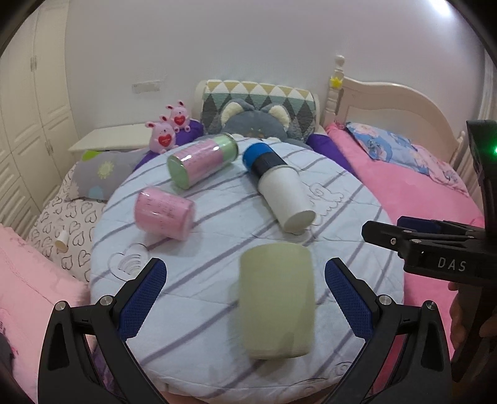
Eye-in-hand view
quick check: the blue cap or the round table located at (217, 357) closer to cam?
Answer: round table
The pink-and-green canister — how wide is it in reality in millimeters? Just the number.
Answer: 69
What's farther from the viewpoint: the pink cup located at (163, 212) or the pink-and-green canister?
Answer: pink-and-green canister
